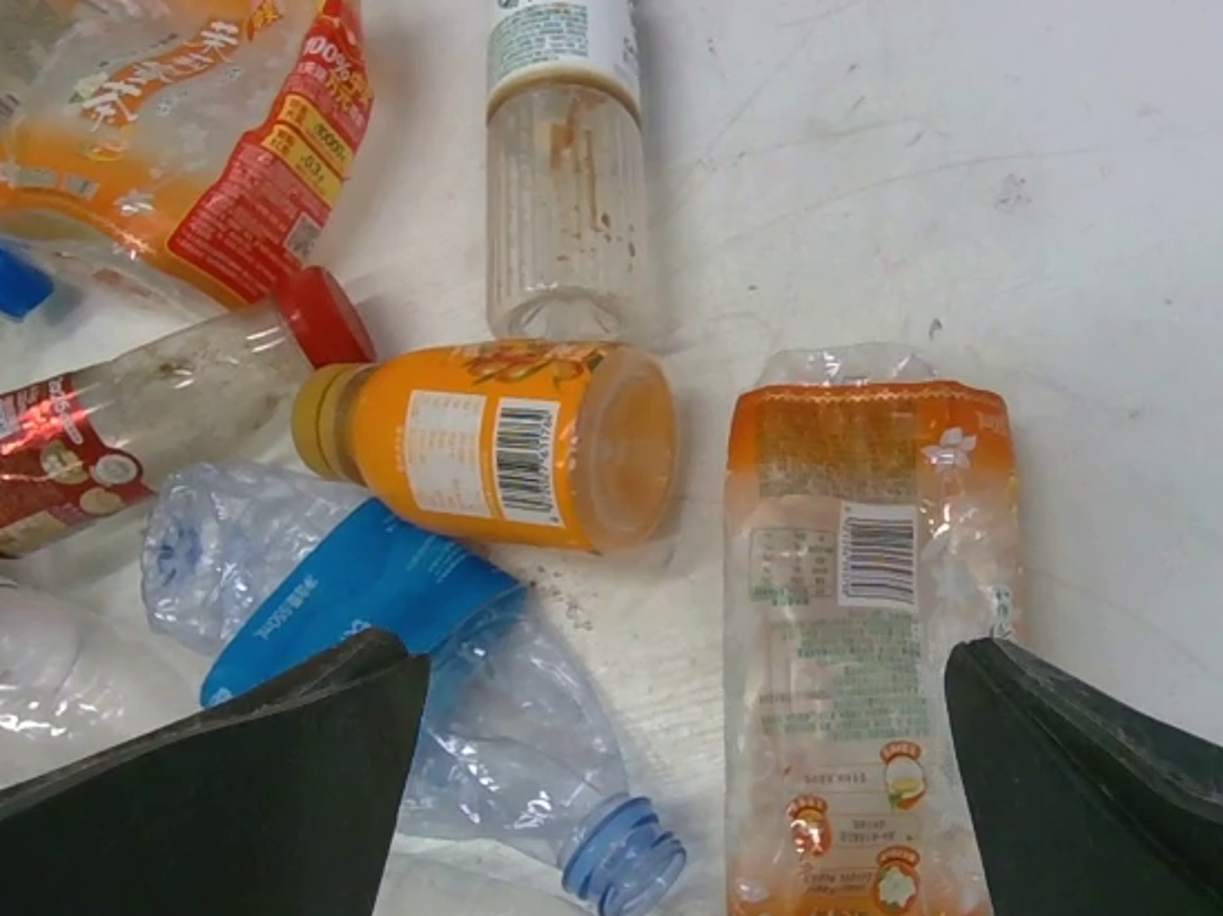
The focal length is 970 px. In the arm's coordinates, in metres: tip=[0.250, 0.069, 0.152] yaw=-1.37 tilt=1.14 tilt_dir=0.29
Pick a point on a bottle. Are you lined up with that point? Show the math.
Bottle: at (27, 466)
Going straight down, the gripper lands at: (770, 709)
Error right in the picture ~ -0.231 m
Error up in the picture ~ 0.077 m
Picture right, in the arm's axes = (cos(yaw), sin(yaw)) = (cos(-1.37), sin(-1.37)) = (0.199, -0.980)
Picture up, in the arm's axes = (-sin(yaw), cos(yaw)) = (0.980, 0.199)
Move = error right * picture right + error up * picture up = -0.231 * (0.199, -0.980) + 0.077 * (0.980, 0.199) = (0.029, 0.242) m
Target = tip + move = (0.250, 0.069) + (0.029, 0.242) = (0.279, 0.311) m
Distance to move = sqrt(0.029**2 + 0.242**2) = 0.244 m
Lined up (within 0.02 m)? 0.244 >= 0.02, so no
